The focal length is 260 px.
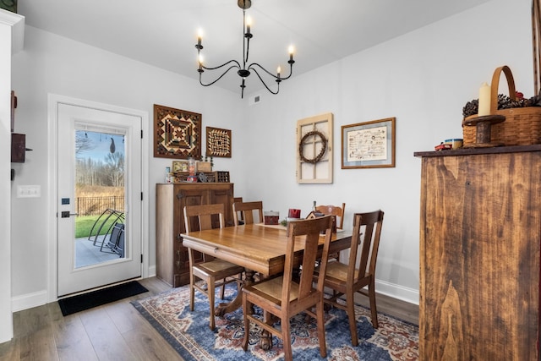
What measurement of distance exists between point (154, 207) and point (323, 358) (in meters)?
2.79

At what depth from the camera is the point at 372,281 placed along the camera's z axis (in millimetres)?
2252

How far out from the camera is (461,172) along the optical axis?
0.97 meters

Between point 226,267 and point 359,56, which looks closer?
point 226,267

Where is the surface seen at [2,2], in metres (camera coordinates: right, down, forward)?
(-2.13, -1.41, 2.08)

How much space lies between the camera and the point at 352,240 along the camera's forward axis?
2.01 meters

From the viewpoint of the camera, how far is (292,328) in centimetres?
228

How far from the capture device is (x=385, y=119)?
299 centimetres

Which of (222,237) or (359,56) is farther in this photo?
(359,56)

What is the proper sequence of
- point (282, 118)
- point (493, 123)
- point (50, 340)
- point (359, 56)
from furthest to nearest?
point (282, 118), point (359, 56), point (50, 340), point (493, 123)

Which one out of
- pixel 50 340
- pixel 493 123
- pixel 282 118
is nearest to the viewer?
pixel 493 123

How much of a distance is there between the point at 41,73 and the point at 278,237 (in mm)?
3014

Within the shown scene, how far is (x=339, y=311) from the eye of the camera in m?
2.58

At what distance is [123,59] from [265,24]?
195 cm

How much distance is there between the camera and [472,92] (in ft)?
7.99

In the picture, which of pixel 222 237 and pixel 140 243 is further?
pixel 140 243

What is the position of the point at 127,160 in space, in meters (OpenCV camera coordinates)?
(-1.85, -0.26, 3.38)

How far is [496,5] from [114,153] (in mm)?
4254

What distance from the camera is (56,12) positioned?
248 cm

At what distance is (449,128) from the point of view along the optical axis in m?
2.56

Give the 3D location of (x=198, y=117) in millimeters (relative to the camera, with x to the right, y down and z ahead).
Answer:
(-1120, -969, 4059)

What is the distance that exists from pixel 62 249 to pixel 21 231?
1.37 feet

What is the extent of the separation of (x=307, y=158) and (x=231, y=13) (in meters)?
2.01
